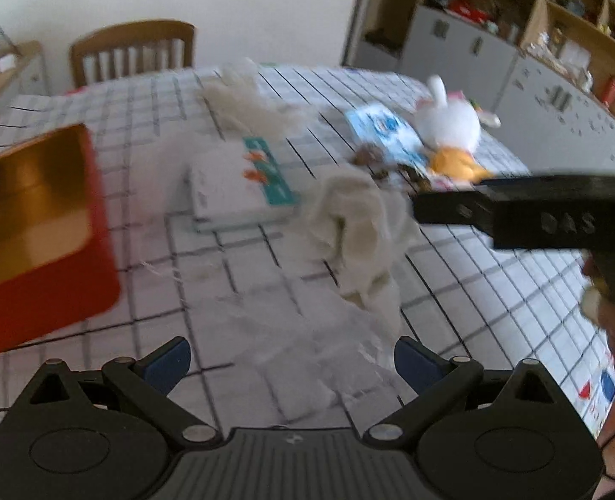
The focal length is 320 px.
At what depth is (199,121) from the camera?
372 mm

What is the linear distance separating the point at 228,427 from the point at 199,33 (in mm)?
1266

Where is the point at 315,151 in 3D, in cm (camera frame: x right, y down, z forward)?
(1.0, -11.5, 36.2)

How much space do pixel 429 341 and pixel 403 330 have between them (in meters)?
0.022

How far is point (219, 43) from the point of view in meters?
1.019

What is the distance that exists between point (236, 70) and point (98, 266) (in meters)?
0.348

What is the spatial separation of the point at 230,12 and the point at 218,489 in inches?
52.38

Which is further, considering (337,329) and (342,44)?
(342,44)

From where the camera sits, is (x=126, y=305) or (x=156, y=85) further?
(x=156, y=85)

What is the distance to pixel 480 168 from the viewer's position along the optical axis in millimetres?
380

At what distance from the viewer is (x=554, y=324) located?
0.256 metres

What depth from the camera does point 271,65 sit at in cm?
55.9

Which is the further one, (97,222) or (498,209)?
(97,222)

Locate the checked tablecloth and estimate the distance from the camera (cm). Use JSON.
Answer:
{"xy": [488, 285], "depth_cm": 27.2}

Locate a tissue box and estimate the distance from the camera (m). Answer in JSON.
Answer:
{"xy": [241, 188], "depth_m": 0.263}

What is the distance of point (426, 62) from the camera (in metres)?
2.121

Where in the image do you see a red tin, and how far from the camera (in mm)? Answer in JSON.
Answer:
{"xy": [29, 243], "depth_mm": 212}

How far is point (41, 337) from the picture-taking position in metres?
0.162

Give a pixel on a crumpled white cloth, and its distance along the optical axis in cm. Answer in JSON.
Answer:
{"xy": [360, 234], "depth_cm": 24.3}

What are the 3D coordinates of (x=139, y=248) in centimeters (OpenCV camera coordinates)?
(-13.4, -0.2, 23.0)

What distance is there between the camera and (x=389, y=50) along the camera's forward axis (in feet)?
7.919
